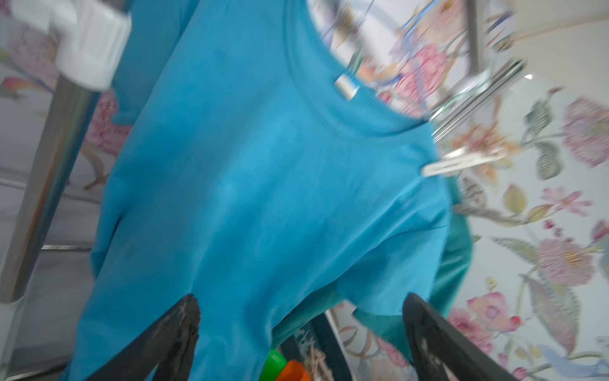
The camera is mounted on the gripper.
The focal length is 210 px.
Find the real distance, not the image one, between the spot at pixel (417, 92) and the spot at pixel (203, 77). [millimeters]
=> 615
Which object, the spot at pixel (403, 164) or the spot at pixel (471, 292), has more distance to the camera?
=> spot at pixel (471, 292)
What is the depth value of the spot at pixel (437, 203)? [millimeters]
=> 283
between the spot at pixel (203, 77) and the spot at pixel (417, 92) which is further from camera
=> spot at pixel (417, 92)
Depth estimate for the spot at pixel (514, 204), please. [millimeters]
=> 595
